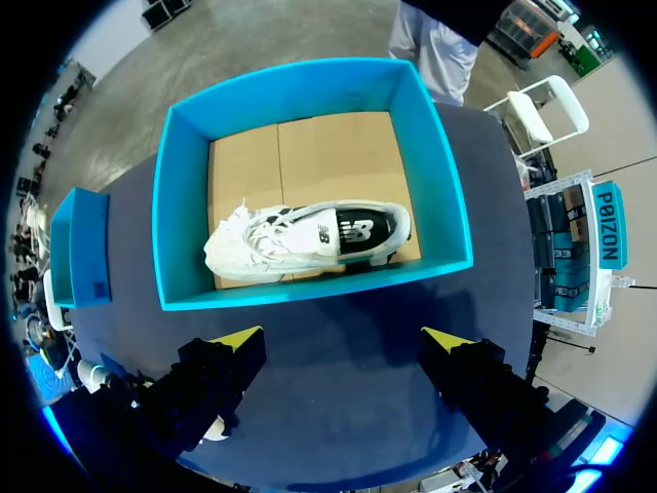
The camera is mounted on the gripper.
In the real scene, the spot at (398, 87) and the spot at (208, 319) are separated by 52.1 centimetres, point to point.
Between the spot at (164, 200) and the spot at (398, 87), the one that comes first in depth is the spot at (164, 200).
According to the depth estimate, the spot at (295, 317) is 33.6 centimetres from the camera.
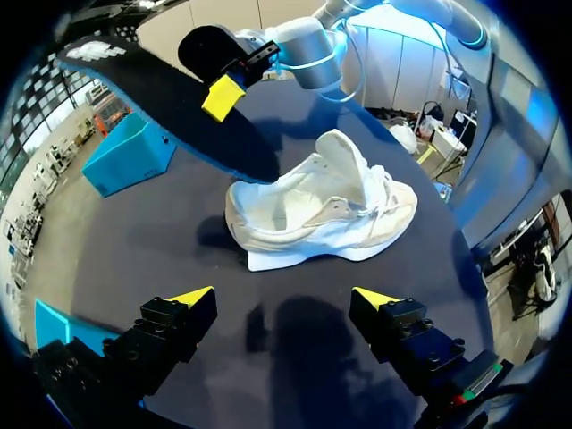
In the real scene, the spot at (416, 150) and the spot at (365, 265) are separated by 203.4 centimetres, point to point.
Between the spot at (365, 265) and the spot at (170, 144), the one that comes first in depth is the spot at (365, 265).
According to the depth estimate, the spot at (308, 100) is 59.6 centimetres from the camera.
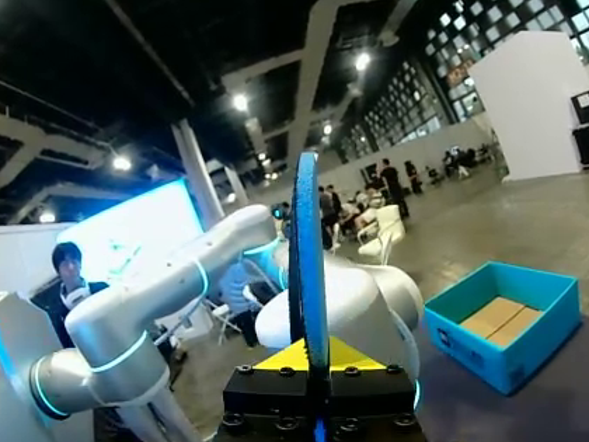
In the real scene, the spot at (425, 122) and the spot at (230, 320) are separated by 633.2 centimetres, point to point.
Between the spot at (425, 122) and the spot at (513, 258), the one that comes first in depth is the spot at (513, 258).
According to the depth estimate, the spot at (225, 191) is 697.7 centimetres from the camera.
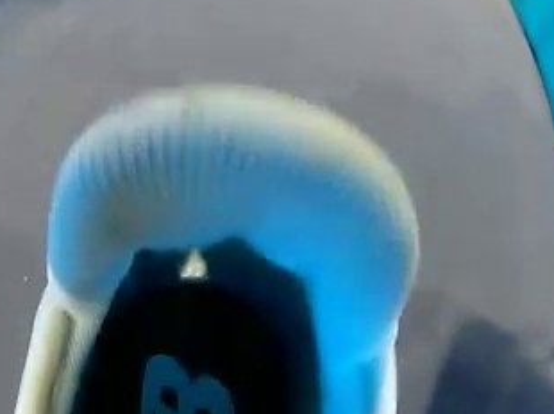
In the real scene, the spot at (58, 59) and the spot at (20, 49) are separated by 3.1 centimetres, point to point.
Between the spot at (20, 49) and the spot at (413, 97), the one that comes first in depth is the spot at (20, 49).
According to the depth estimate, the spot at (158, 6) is 20.4 centimetres from the camera.
